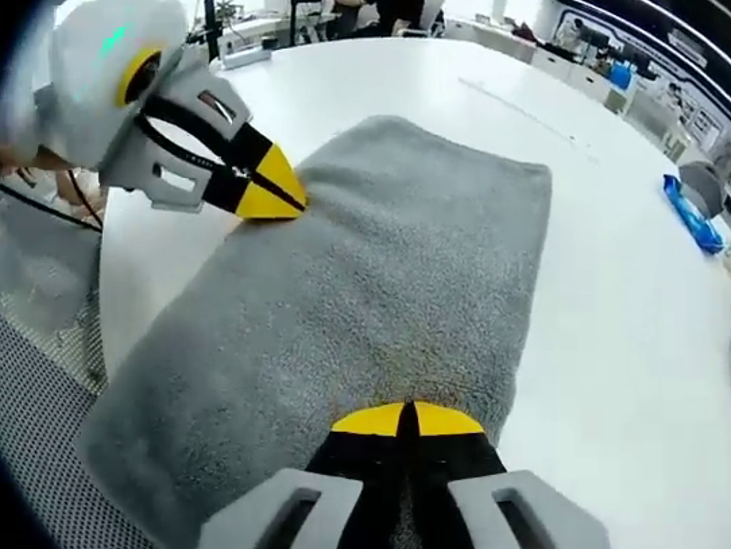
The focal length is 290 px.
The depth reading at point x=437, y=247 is 16.1 centimeters.
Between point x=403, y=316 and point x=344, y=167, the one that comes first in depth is point x=403, y=316.
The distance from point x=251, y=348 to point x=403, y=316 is 7.6 centimeters.
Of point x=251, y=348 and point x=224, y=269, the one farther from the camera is point x=224, y=269.
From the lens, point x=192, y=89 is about 10.6 centimeters away.
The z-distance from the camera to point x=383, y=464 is 6.7 centimeters.
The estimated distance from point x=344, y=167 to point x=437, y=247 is 9.5 centimeters.
